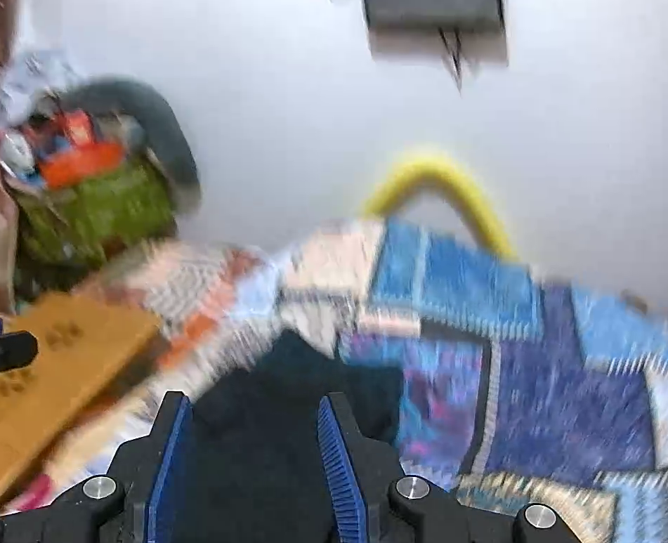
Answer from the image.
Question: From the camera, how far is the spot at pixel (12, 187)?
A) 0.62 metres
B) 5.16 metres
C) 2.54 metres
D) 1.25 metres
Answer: D

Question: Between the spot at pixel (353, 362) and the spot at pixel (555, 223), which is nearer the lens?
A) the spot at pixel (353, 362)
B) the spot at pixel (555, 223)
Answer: A

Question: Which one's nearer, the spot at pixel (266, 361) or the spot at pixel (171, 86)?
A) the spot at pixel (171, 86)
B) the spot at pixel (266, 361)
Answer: B

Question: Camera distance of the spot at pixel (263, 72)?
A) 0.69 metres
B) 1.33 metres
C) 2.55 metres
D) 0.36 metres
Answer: B

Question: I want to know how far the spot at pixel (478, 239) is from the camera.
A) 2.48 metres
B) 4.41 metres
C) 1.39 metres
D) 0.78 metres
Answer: C

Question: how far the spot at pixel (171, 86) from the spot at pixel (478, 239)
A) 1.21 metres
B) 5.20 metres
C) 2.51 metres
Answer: A

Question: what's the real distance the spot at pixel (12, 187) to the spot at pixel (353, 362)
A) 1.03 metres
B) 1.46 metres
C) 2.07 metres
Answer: B

